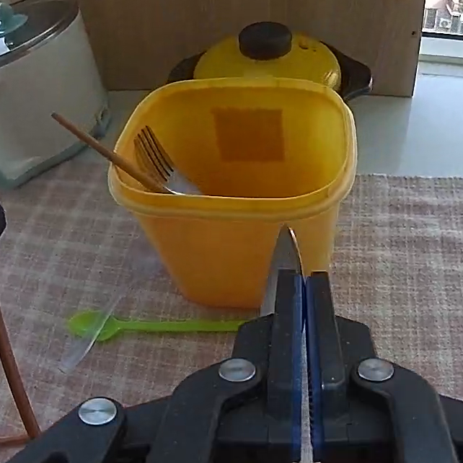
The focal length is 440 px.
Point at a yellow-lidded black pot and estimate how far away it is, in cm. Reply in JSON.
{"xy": [272, 64], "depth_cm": 39.8}
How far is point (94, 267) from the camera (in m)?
0.359
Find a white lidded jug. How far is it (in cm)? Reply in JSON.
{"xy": [38, 89], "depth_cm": 39.0}
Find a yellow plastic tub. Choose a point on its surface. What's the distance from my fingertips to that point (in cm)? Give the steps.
Where the fingertips would meet: pixel (298, 287), depth ≈ 12.9 cm
Yellow plastic tub: pixel (240, 213), depth ≈ 22.7 cm
Ahead = object depth - fingertip depth = 22.7 - 12.9 = 9.8 cm
Right of the fingertips ≈ -2.9 cm
Down from the fingertips ≈ -1.2 cm
Total distance = sqrt(ahead^2 + right^2 + down^2) = sqrt(9.8^2 + (-2.9)^2 + (-1.2)^2) = 10.3 cm
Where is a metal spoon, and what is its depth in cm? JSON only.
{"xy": [287, 256], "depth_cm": 14.0}
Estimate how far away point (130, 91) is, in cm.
55.9
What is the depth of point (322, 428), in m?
0.068
